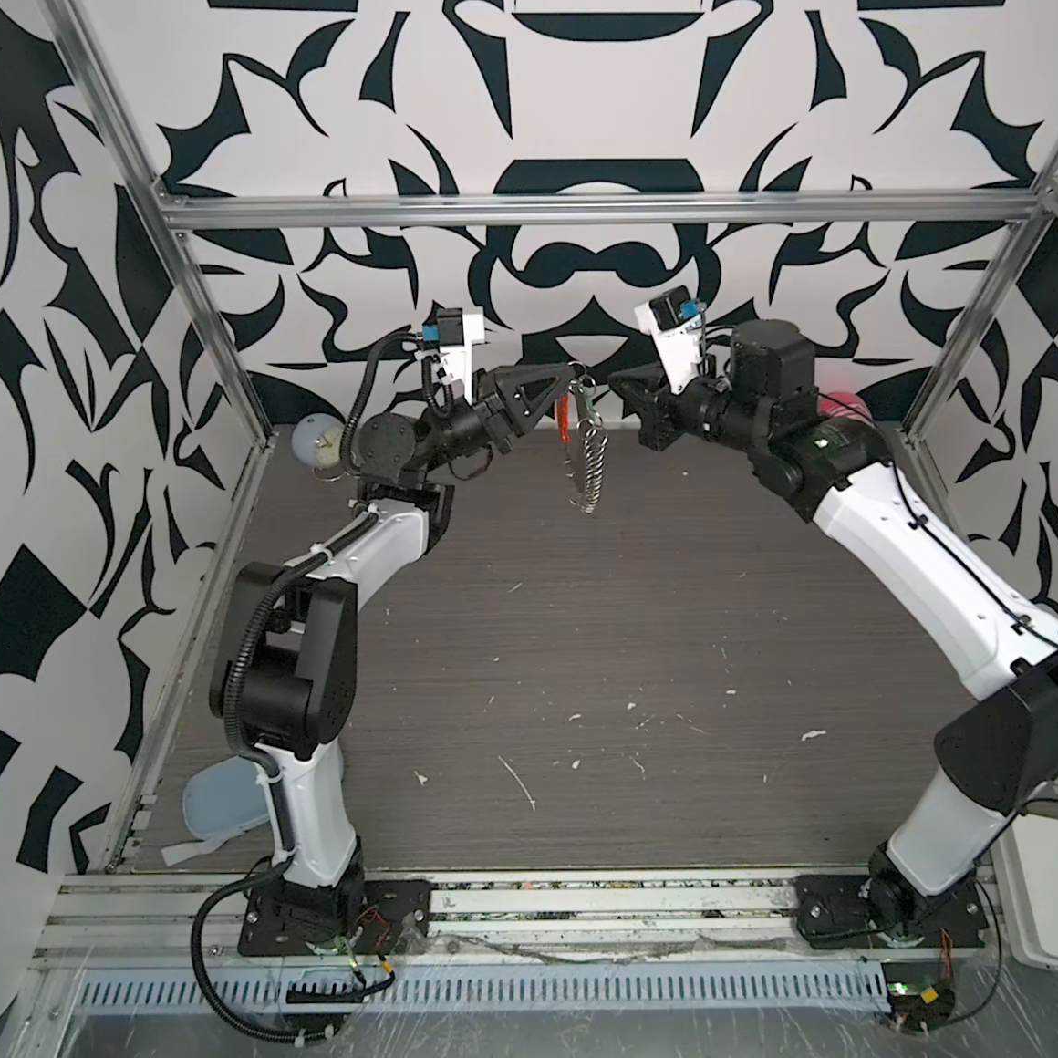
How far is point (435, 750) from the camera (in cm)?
88.0
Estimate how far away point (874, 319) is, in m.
1.128
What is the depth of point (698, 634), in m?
0.982
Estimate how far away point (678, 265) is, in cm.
106.0
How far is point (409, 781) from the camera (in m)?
0.856
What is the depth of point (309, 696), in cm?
51.3
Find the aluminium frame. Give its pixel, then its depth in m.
(176, 214), 0.956 m
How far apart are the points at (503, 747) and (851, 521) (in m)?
0.540
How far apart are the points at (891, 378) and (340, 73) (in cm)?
98.4
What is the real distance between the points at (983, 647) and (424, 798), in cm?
64.7
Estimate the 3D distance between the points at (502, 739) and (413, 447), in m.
0.430
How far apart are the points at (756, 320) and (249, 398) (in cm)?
93.7
